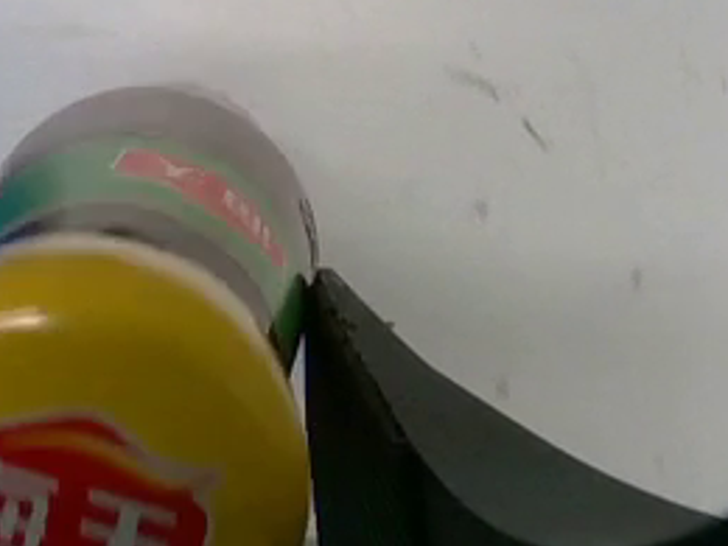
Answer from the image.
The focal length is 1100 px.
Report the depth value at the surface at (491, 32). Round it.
Maybe 31 cm.
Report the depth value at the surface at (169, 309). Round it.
Maybe 9 cm.
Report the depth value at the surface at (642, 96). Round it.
Maybe 32 cm.
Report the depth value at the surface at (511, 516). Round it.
Maybe 7 cm.
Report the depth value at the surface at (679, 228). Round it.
Maybe 34 cm.
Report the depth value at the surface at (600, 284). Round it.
Maybe 34 cm.
